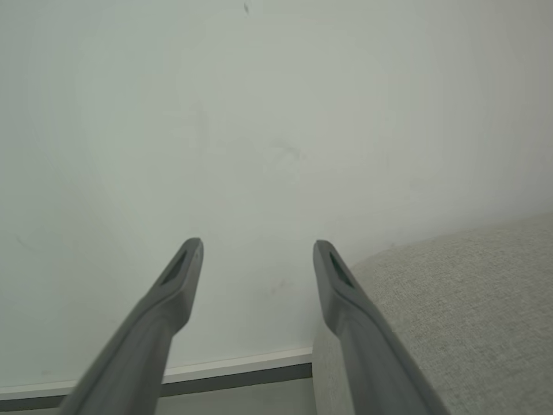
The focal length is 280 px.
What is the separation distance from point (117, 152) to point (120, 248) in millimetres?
145

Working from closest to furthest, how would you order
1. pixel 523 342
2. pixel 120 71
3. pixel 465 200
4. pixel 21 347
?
pixel 523 342 < pixel 120 71 < pixel 465 200 < pixel 21 347

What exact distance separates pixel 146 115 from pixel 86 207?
161 millimetres

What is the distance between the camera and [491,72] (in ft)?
1.154

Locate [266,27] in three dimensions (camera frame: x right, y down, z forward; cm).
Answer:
(-1.2, -19.8, 32.7)

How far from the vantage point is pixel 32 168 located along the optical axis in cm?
36.7

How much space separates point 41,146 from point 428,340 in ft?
1.553

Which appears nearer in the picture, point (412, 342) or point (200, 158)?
point (412, 342)

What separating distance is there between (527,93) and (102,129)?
20.79 inches

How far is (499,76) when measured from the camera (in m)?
0.353

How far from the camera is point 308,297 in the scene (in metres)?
0.461

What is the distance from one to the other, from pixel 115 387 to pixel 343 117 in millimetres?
362

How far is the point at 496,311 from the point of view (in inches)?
7.00

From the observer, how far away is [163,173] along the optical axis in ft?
1.241

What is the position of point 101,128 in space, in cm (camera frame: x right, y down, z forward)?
(-22.1, -10.0, 35.5)

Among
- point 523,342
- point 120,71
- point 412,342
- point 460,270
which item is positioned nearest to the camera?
point 523,342

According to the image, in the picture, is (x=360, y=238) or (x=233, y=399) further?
(x=233, y=399)

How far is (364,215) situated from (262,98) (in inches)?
8.22

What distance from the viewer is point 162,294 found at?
8.0 cm

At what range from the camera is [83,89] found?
0.339 metres

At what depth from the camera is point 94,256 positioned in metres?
0.418

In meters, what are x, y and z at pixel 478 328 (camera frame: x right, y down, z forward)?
(0.124, 0.074, 0.172)

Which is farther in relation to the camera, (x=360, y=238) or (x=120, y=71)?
(x=360, y=238)
